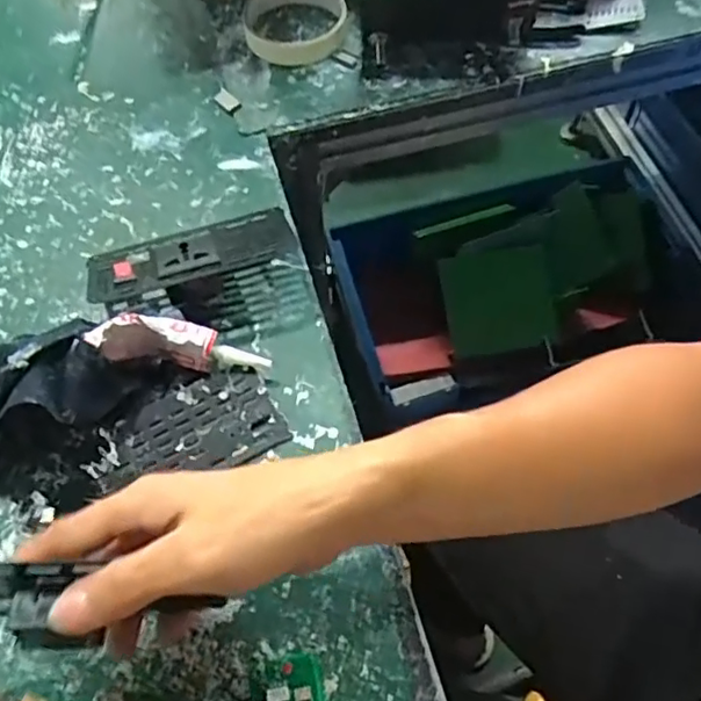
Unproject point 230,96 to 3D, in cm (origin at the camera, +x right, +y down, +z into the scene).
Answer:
(-9.6, -20.1, 53.0)

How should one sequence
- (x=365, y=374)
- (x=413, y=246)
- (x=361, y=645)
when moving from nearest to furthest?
(x=361, y=645)
(x=365, y=374)
(x=413, y=246)

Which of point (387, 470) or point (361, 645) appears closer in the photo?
point (387, 470)

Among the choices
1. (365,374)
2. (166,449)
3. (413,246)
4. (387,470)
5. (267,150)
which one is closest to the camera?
(387,470)

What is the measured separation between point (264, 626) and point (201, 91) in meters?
0.411

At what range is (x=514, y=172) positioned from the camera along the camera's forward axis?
1477mm

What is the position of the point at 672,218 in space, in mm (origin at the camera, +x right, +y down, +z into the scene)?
(528, -216, 1128)

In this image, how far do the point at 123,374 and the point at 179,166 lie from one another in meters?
0.184

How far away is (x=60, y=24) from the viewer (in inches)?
22.54

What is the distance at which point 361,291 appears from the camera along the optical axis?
1.056 meters

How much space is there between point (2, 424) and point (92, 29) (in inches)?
15.40

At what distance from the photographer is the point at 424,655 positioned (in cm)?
33.6

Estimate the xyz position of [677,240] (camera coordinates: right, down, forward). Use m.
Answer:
(0.532, -0.178, 1.120)

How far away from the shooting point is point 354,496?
0.924 feet

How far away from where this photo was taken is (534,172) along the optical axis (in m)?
1.489

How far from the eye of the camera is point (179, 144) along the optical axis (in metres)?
0.508

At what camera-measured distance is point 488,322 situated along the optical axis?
42.65 inches

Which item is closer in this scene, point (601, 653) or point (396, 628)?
point (396, 628)

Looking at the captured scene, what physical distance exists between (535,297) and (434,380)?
0.708ft

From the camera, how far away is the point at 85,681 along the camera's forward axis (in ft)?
1.063

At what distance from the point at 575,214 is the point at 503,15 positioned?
0.616m

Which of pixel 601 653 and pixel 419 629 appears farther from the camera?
pixel 601 653

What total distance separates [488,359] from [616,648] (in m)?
0.587
